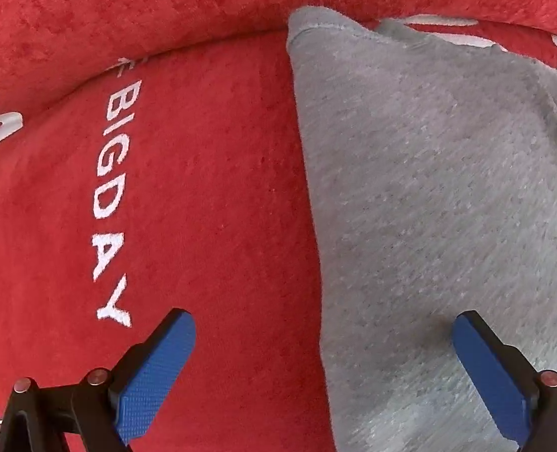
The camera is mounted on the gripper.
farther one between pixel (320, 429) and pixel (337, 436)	pixel (320, 429)
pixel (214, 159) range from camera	20 cm
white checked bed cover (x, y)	no white checked bed cover in this image
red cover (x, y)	(170, 191)
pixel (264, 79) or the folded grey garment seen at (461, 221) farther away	pixel (264, 79)
